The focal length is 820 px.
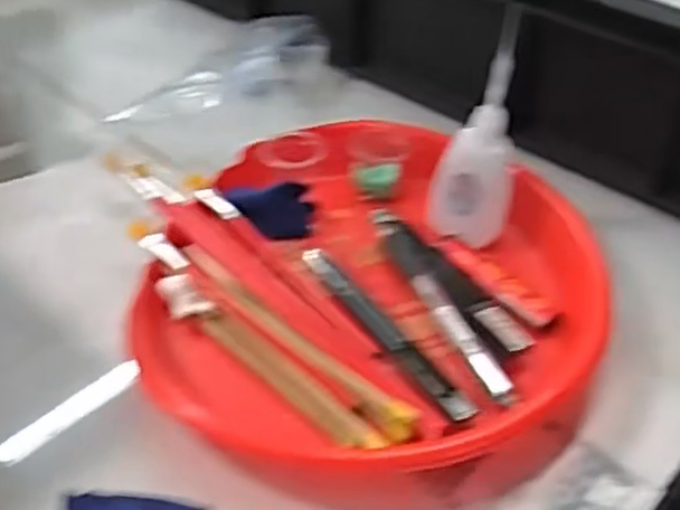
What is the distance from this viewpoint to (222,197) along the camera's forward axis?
1.602 feet

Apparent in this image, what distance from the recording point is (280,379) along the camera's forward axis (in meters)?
0.40

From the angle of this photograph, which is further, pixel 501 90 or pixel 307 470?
pixel 501 90

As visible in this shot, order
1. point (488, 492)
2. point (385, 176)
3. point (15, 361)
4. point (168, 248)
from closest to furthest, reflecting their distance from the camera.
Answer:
point (488, 492) → point (15, 361) → point (168, 248) → point (385, 176)

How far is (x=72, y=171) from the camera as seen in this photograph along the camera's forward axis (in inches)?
20.94

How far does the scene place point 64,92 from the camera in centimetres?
65.7

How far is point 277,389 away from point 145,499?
8.1cm

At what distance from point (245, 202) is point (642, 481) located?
0.26 meters

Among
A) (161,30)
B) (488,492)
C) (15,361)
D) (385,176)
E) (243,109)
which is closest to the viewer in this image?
(488,492)

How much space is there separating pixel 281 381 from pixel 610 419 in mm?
161

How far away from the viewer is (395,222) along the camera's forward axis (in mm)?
492

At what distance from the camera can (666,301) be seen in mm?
451

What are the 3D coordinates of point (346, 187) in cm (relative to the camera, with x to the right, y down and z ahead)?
(0.4, -4.2, 51.0)

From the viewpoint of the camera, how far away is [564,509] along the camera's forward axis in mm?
362

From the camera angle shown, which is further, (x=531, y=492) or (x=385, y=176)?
(x=385, y=176)

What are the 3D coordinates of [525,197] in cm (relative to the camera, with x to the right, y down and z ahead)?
(10.8, -3.3, 47.8)

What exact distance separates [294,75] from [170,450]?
32.4cm

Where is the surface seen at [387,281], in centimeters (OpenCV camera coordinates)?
(2.6, 1.5, 45.0)

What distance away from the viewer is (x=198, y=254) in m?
0.46

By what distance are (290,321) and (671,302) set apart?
0.21m

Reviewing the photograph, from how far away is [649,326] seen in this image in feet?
1.43

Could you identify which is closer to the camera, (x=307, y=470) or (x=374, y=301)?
(x=307, y=470)

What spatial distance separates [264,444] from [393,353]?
0.260ft
